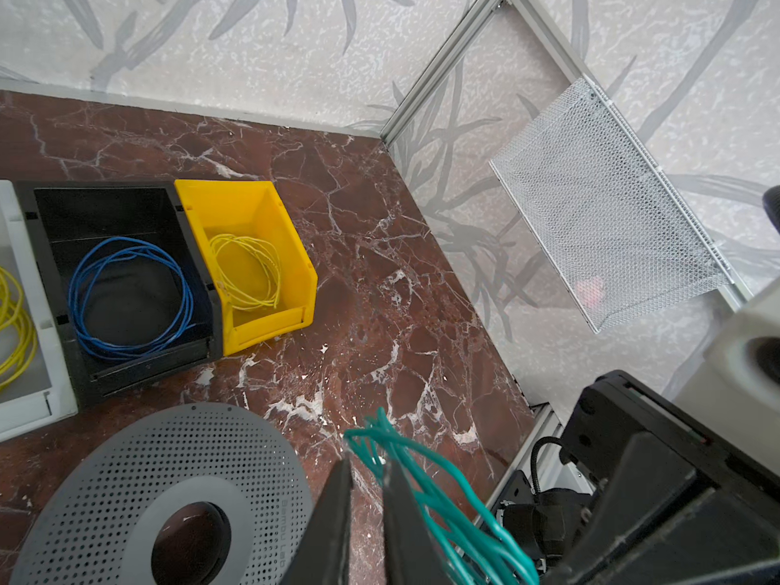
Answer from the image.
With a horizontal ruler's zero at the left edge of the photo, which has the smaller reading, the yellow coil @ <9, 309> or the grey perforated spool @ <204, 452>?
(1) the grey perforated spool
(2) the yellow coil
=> (2)
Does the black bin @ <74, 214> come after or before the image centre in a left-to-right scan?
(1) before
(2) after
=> (1)
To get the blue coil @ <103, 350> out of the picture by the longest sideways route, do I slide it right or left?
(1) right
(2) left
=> (1)
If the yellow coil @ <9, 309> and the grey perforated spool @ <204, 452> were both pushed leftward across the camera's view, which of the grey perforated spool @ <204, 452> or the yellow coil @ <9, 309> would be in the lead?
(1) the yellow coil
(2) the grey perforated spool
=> (1)
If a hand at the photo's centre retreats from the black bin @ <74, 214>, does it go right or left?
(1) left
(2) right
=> (2)
